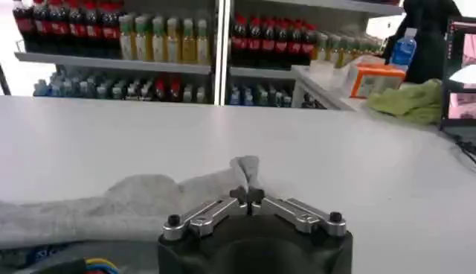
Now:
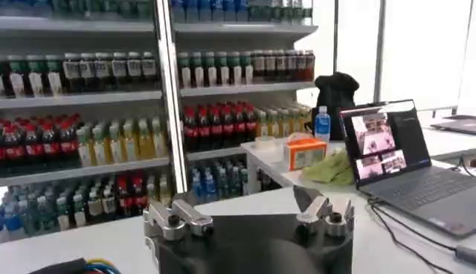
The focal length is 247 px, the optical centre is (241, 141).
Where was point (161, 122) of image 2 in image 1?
[208, 26]
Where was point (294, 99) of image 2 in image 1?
[364, 29]
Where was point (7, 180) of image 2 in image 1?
[54, 58]
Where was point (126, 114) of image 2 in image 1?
[172, 11]
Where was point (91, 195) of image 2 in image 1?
[130, 91]
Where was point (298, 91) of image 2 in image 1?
[371, 21]
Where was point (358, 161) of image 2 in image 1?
[452, 95]
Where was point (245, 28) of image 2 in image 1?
out of view
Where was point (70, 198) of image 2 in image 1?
[109, 89]
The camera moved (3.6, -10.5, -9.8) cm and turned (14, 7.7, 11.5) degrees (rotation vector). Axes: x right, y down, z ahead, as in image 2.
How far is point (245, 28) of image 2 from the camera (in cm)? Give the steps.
Match in image 1: out of view, so can't triangulate
Estimated depth ≈ 143.9 cm
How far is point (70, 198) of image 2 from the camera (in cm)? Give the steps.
Match in image 1: (109, 89)
Lens distortion: small
Without the rotation = (109, 89) rotated by (-14, -7.7, -11.5) degrees = (62, 181)
Parallax in y = 181 - 198 = -17 px
Pixels from centre = 181 - 141 = 40 px
Depth = (focal length × move down - pixels from centre × move ahead) / parallax = (247 × (-10.5) - 40 × (-9.8)) / (-17) = (-2593.5 - (-392)) / (-17) = -2201.5 / (-17) = 129.5 cm
